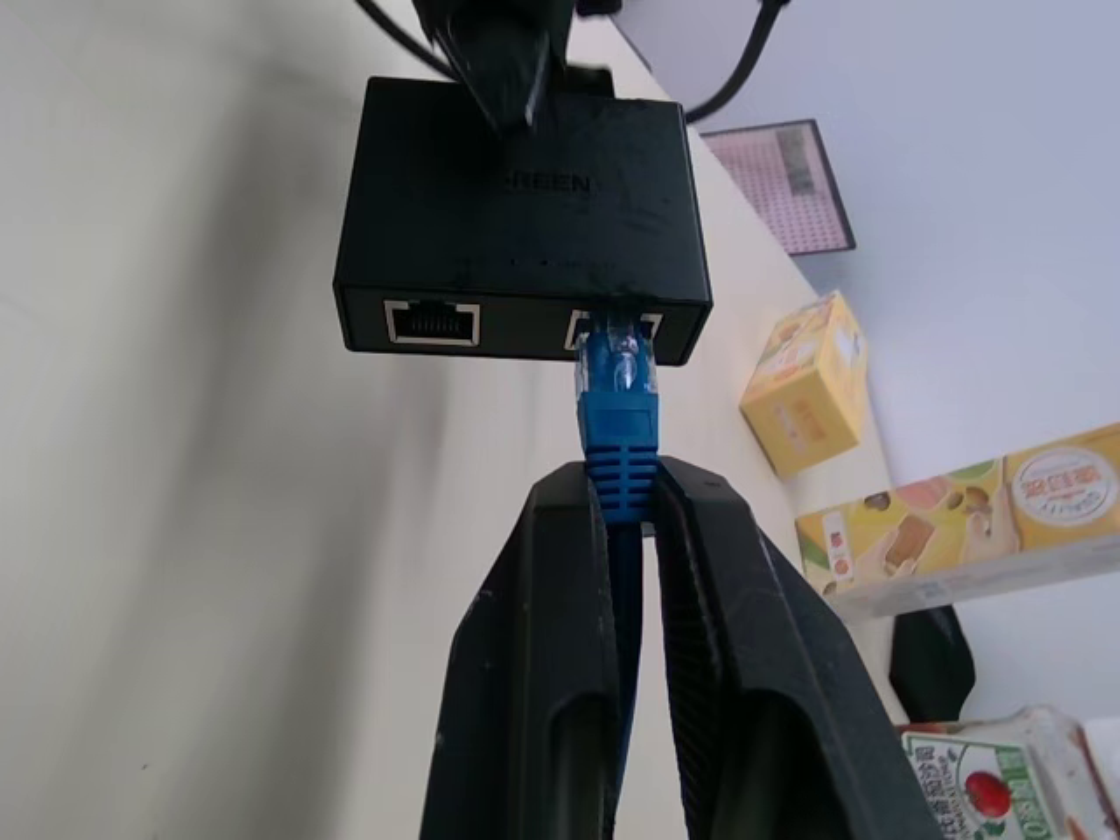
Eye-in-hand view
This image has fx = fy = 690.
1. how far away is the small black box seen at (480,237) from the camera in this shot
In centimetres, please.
12.1
